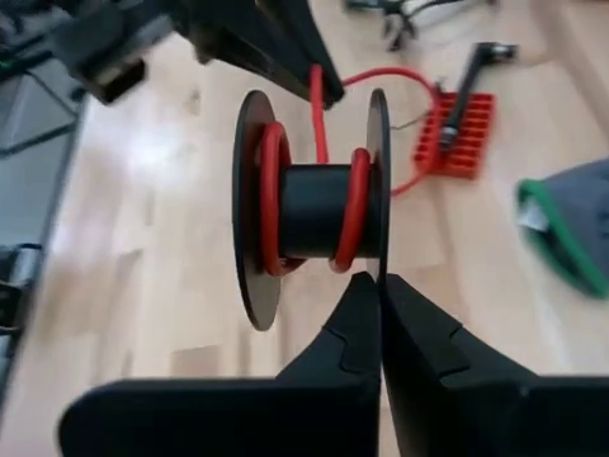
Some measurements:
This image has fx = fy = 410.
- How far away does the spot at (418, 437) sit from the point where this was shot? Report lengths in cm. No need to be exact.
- 7cm or so.
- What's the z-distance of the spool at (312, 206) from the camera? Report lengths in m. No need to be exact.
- I'd say 0.11m.
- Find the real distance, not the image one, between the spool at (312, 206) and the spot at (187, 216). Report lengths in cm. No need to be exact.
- Approximately 30cm.
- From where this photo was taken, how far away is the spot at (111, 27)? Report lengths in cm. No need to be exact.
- 18cm from the camera.
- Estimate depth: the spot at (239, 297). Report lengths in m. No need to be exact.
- It's about 0.33m away.
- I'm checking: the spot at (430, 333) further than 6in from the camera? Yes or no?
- no
